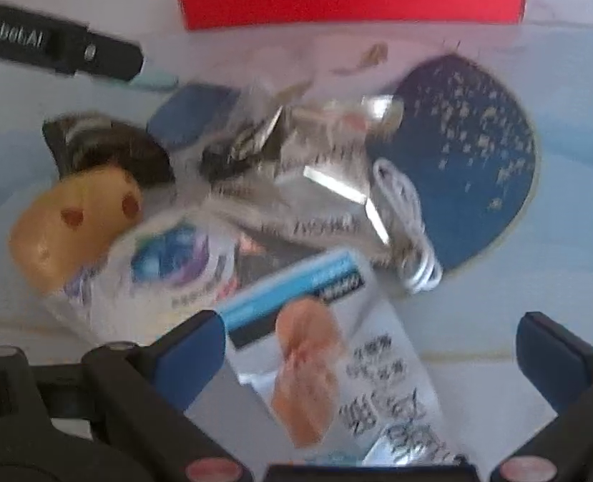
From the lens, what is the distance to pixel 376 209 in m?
0.228

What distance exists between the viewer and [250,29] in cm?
40.9

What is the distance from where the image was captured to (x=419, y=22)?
1.254 ft

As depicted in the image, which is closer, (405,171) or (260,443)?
(260,443)

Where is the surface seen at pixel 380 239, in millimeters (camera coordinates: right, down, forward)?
(35, 0, 223)

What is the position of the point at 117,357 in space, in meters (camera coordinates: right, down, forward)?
(-0.033, 0.021, 0.092)

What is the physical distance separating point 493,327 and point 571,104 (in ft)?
0.573

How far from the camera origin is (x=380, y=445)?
12.7cm

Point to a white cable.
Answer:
(407, 228)

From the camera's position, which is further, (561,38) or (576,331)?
(561,38)

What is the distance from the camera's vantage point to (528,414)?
0.599ft

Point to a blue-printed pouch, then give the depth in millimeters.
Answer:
(157, 271), 203 millimeters

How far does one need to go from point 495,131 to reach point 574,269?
0.344ft

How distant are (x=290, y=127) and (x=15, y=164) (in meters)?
0.224

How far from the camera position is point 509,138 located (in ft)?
0.929

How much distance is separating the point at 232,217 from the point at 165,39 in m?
0.268

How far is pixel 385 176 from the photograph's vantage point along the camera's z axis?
0.259 metres

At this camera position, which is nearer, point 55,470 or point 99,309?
point 55,470

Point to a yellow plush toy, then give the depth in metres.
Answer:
(78, 221), 0.232 metres

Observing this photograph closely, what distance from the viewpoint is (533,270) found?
0.735 ft
